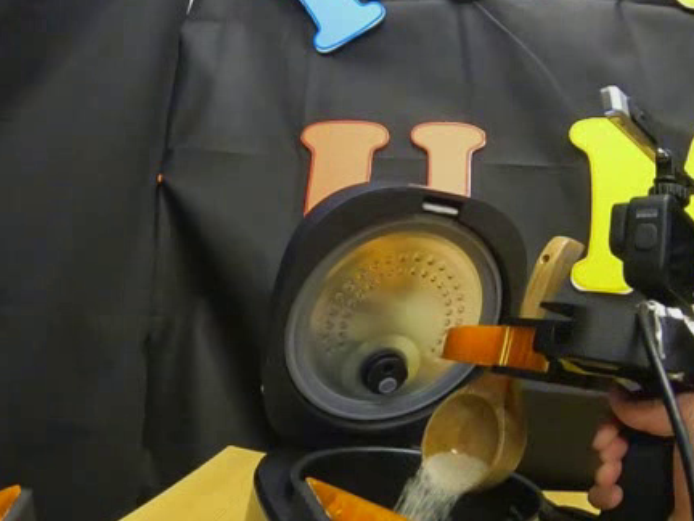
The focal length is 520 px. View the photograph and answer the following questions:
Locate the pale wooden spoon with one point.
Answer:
(479,428)

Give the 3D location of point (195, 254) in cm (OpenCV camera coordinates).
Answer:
(-26.9, -1.2, 88.5)

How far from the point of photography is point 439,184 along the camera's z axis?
2.678 ft

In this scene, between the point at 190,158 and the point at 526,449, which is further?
the point at 190,158

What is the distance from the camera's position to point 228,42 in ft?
3.104

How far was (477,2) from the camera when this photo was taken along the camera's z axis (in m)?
0.833

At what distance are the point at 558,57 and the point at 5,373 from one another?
3.576ft

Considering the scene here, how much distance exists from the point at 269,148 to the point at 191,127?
167 millimetres

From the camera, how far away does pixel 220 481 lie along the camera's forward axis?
0.604 metres

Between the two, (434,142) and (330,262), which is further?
(434,142)

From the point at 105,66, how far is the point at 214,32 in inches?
10.18

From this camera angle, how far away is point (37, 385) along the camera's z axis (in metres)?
0.697

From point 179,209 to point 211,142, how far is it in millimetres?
158

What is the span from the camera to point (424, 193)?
1.158 feet

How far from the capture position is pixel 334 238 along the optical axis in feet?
1.150

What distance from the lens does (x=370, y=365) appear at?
0.405 metres

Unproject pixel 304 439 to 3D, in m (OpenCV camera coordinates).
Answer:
(-0.027, 0.160, 0.386)
